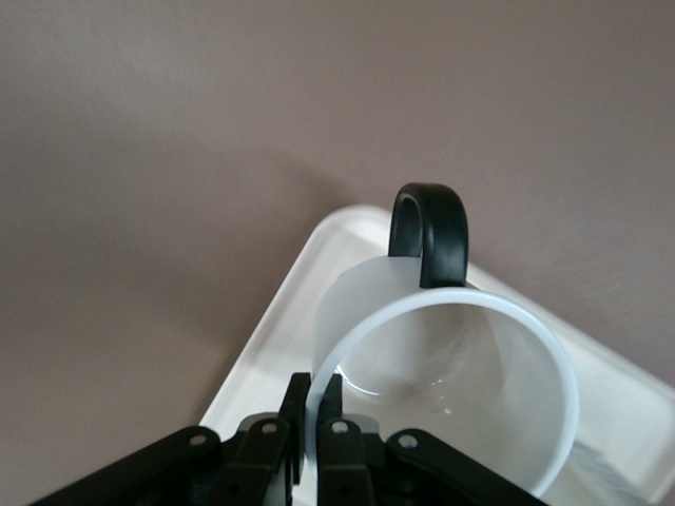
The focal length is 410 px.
Along the camera's viewing axis, the point at column 571, row 350 is 27.1cm out.
The actual distance between the point at column 324, row 24 and the point at column 317, row 117 is close to 5.2cm.
Measured from the camera, the point at column 42, row 348 is 25.7cm away.
Looking through the camera, the point at column 317, row 117 is about 24.4cm away.
Measured in 3D, the distance from the point at column 651, row 237 to the point at column 42, row 348 is 40.0cm.
The z-distance from the camera to the point at column 129, row 436 is 26.9cm.
